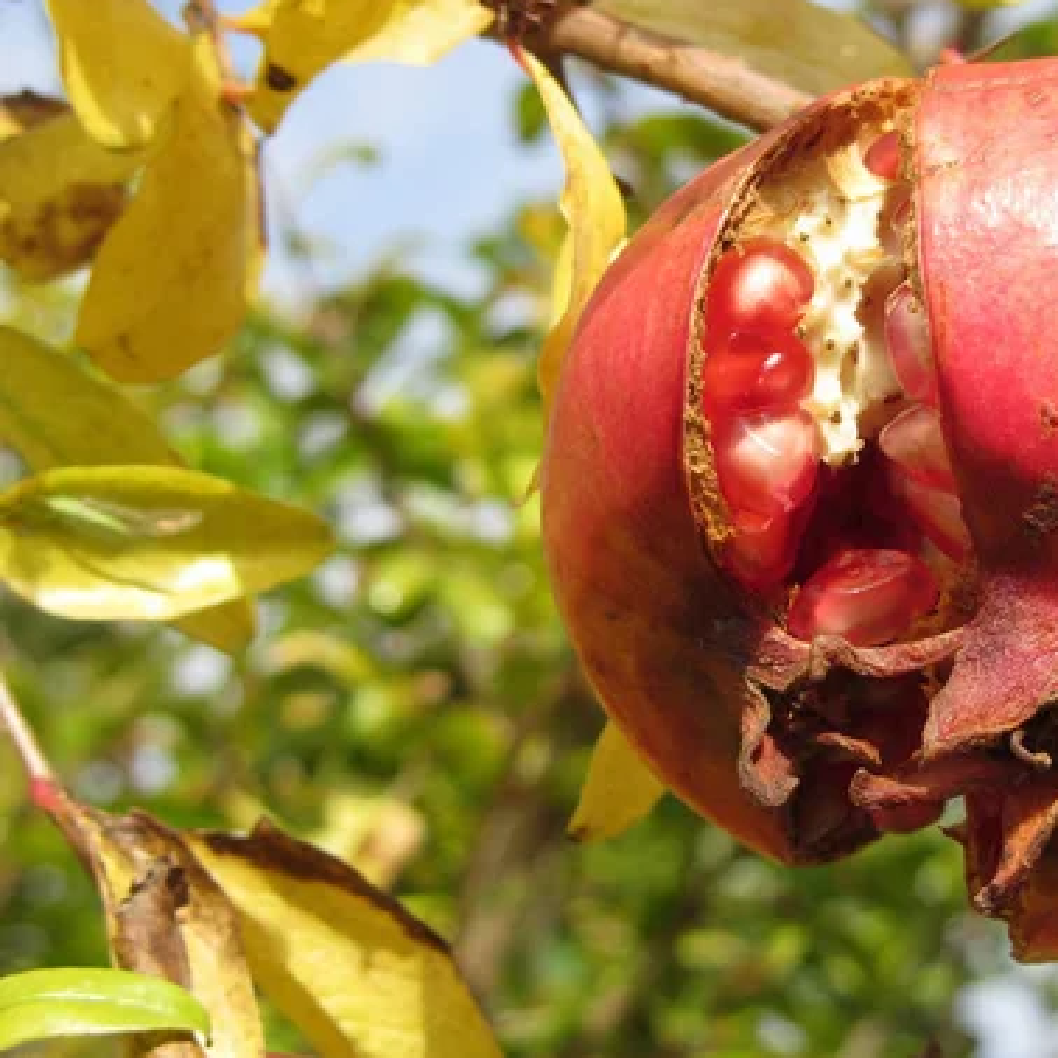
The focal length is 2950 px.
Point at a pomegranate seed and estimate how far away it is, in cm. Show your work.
Location: (863, 597)
Endpoints: (787, 617), (933, 580)
Apparent size = √((933 − 787)² + (617 − 580)²) = 151 px
Actual size ≈ 1.2 cm
Depth = focal length × actual size / apparent size = 2950 × 1.2 / 151 = 23.4 cm
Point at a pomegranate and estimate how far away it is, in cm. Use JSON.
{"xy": [1039, 496], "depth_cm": 22.7}
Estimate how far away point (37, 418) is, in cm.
30.9
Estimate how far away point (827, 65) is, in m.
0.317
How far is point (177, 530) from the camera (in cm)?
29.2
